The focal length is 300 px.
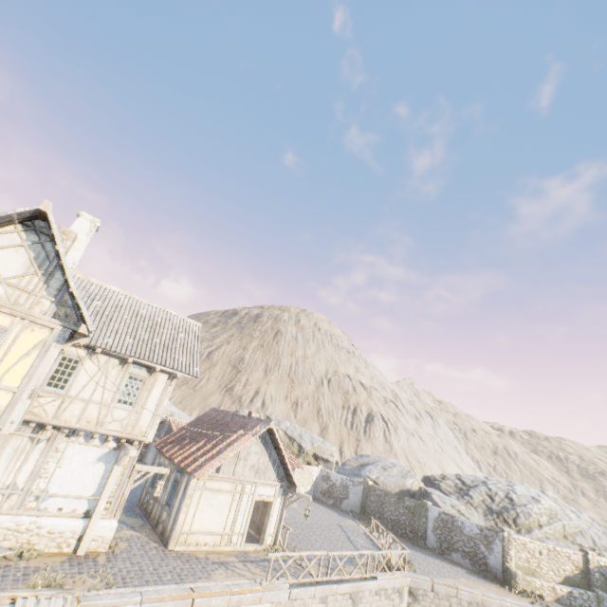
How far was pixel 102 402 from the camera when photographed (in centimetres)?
1208

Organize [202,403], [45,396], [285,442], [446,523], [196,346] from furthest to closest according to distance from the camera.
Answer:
[202,403] → [285,442] → [446,523] → [196,346] → [45,396]

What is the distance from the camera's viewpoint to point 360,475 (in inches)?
1303

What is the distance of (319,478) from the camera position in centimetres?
3381

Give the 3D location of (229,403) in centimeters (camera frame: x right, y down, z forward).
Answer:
(-1447, 1944, 5897)

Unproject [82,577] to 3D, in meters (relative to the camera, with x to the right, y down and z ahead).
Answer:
(-7.16, 8.88, 9.85)

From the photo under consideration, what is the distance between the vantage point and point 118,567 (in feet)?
35.7

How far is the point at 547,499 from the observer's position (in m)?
31.8

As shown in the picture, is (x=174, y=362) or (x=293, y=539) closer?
(x=174, y=362)

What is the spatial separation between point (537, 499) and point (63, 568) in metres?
38.9

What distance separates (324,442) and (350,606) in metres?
26.9

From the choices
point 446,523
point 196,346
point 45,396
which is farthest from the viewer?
point 446,523

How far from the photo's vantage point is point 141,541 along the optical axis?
1300 cm

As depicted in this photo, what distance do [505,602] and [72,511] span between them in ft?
75.4

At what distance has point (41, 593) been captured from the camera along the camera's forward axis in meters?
8.39

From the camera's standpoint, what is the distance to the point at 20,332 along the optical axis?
338 inches

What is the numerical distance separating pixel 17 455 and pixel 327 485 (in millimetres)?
29384

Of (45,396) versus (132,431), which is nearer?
(45,396)

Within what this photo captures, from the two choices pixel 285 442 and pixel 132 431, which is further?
pixel 285 442

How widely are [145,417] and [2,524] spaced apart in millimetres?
5027

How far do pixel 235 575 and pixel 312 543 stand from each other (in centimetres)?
779

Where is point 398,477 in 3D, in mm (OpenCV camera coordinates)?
(10178, 18583, 32406)

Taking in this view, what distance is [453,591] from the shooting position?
17.2 metres
